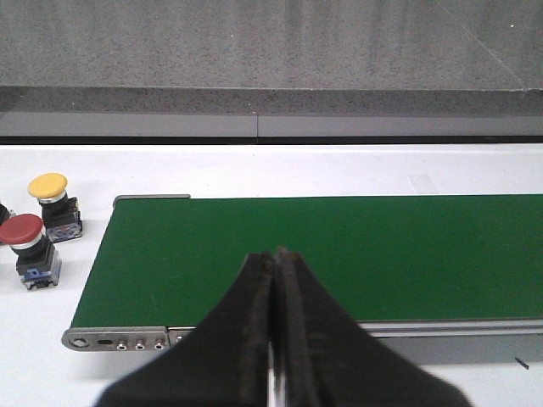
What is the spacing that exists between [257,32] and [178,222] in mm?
446

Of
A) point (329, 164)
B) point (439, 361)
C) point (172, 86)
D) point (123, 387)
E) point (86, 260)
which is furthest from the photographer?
point (329, 164)

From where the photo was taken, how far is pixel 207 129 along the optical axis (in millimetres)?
621

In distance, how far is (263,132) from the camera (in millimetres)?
630

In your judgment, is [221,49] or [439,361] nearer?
[439,361]

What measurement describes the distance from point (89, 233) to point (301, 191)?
267 mm

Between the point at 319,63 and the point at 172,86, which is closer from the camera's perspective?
the point at 172,86

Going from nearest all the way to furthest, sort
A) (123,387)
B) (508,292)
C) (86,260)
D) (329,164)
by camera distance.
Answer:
(123,387), (508,292), (86,260), (329,164)

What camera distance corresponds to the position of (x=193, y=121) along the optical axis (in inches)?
24.01

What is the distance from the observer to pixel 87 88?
1.849ft

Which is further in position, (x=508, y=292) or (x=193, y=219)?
(x=193, y=219)

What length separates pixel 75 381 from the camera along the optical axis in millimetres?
360

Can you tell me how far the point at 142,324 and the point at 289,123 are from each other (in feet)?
1.233

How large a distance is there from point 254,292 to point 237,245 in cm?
30.7

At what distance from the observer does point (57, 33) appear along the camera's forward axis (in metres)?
0.696

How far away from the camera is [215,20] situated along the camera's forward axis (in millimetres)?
770

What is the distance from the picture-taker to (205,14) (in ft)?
2.601

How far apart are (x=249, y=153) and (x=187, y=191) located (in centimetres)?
11.7

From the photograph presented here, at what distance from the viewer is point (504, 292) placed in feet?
1.174

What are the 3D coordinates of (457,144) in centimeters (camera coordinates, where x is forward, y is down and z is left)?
(65.2, -6.2, -28.9)

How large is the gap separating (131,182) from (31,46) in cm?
29.8

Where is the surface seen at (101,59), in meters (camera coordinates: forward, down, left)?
(0.623, -0.186, 0.254)

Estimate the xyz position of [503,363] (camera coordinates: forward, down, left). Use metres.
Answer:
(0.383, 0.163, -0.211)
